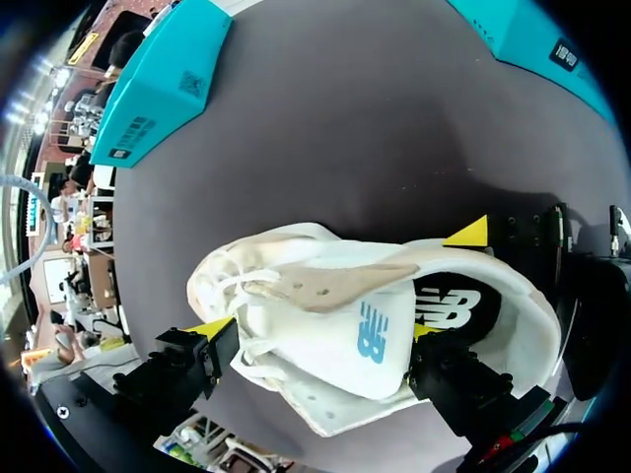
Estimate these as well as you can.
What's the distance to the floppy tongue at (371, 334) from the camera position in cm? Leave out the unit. 8.0
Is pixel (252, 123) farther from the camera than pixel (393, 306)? Yes.
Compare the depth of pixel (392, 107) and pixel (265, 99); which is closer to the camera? pixel (392, 107)
